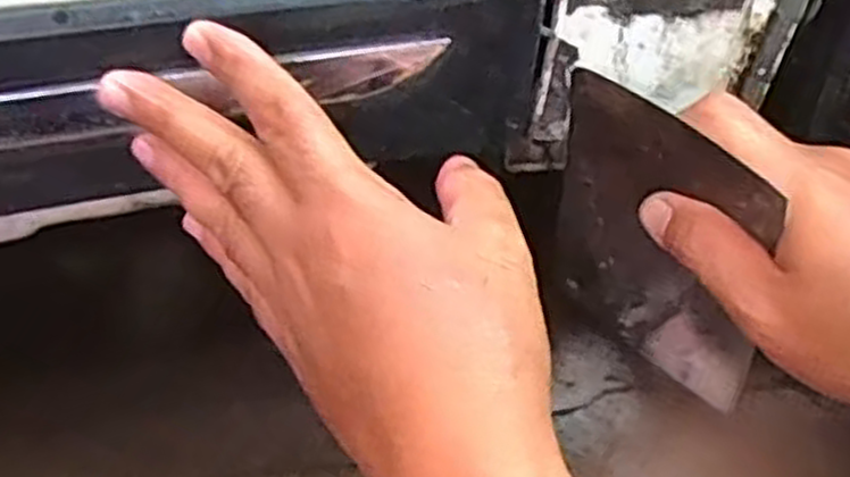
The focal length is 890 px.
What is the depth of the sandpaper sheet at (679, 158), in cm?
35.6
